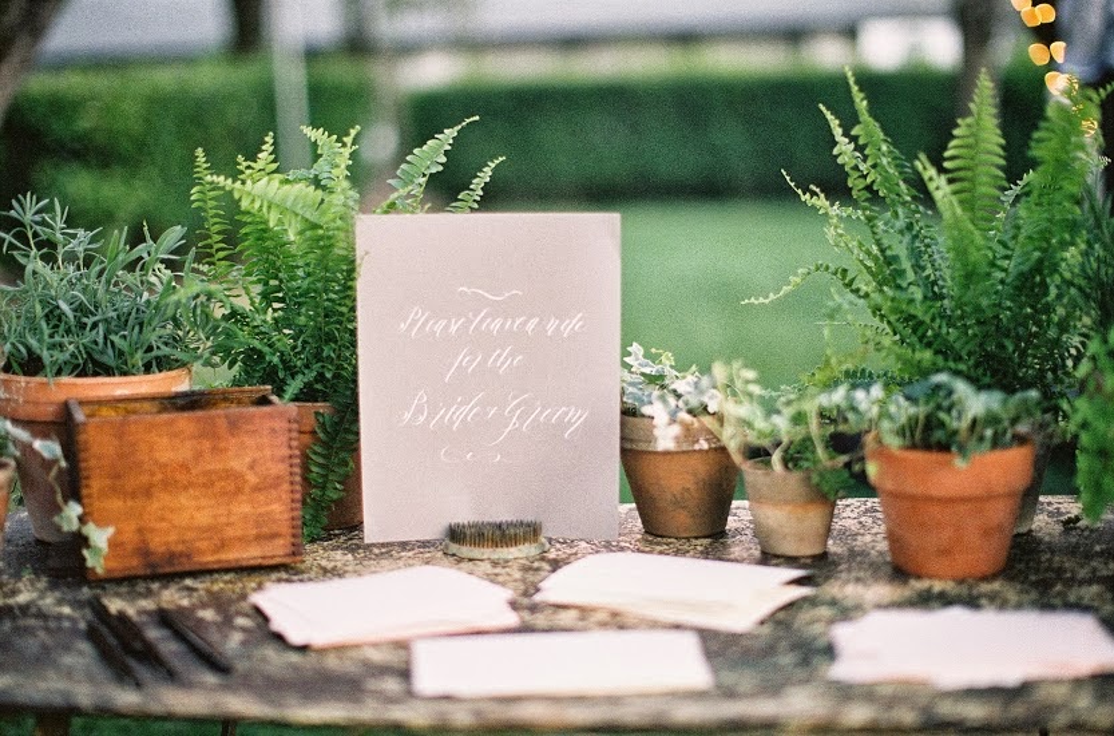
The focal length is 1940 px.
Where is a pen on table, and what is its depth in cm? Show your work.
Position in the image: (130, 634)
Edge pixels: (90, 598), (174, 675)
Apparent size = sqrt((174 - 90)^2 + (675 - 598)^2) = 114 px
Physical size ≈ 7.5 cm
Depth = focal length * physical size / apparent size = 1940 * 7.5 / 114 = 127.6 cm
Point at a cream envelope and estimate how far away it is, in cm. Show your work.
Position in the image: (561, 665)
Edge pixels: (411, 668), (705, 663)
Apparent size = sqrt((705 - 411)^2 + (668 - 663)^2) = 294 px
Physical size ≈ 18.8 cm
Depth = focal length * physical size / apparent size = 1940 * 18.8 / 294 = 124.1 cm
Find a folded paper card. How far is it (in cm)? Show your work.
Position in the image: (488, 374)
Edge pixels: (486, 216), (491, 518)
Apparent size = sqrt((491 - 486)^2 + (518 - 216)^2) = 302 px
Physical size ≈ 23.5 cm
Depth = focal length * physical size / apparent size = 1940 * 23.5 / 302 = 151.0 cm
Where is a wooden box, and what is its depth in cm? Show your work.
Position in the image: (190, 479)
Edge pixels: (72, 466), (300, 493)
Apparent size = sqrt((300 - 72)^2 + (493 - 466)^2) = 230 px
Physical size ≈ 16.5 cm
Depth = focal length * physical size / apparent size = 1940 * 16.5 / 230 = 139.2 cm
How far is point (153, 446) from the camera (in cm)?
138.3
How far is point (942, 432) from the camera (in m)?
1.368
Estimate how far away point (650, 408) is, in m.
1.505
